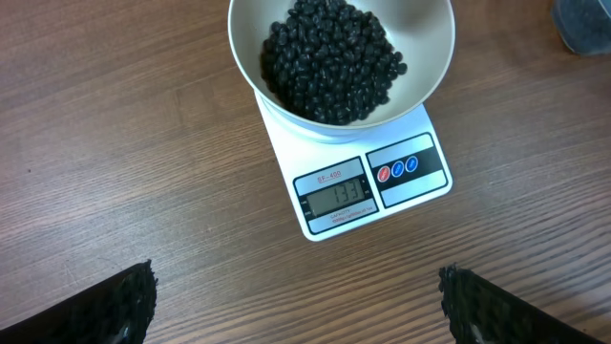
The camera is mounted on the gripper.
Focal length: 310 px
Could you estimate how far the round white bowl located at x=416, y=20 is from the camera (metres)? Answer in JSON. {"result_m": 0.26}
Please estimate the fingertips' distance from the scale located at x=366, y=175. [metres] Answer in JSON. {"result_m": 0.21}
Give the two-axis move, ignoring depth, that centers the gripper on the round white bowl. [metres] Answer in JSON. Use signs: + is right and up. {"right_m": 0.09, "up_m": 0.07}
